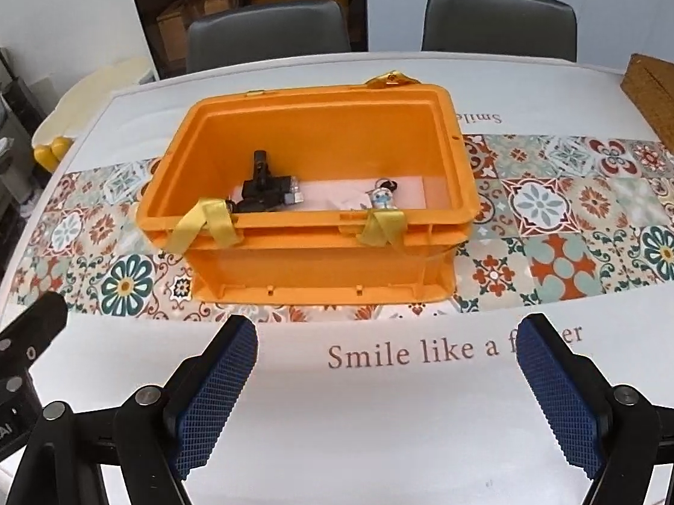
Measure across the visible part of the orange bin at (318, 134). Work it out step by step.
True size ≈ 23.2 cm
Opposite edges: (303, 88), (310, 304)
Apparent size = √((310 − 303)² + (304 − 88)²) = 216 px
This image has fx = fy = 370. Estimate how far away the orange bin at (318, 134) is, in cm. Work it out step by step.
Distance from the camera = focal length × true size / apparent size = 370 × 23.2 / 216 = 39.7 cm
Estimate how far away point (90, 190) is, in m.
0.50
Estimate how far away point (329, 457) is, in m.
0.29
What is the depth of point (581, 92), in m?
0.67
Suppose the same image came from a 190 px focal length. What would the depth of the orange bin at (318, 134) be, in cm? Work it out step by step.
Distance from the camera = focal length × true size / apparent size = 190 × 23.2 / 216 = 20.4 cm
